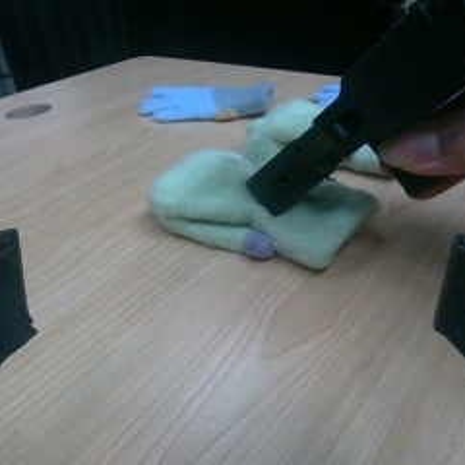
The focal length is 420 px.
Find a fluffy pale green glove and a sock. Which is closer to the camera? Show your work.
Fluffy pale green glove: at (208, 208), depth: about 21.9 cm
Sock: at (175, 103), depth: about 40.7 cm
Comparison: 21.9 < 40.7
Closer: fluffy pale green glove
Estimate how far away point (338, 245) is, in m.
0.20
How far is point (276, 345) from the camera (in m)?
0.17
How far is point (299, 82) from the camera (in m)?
0.46
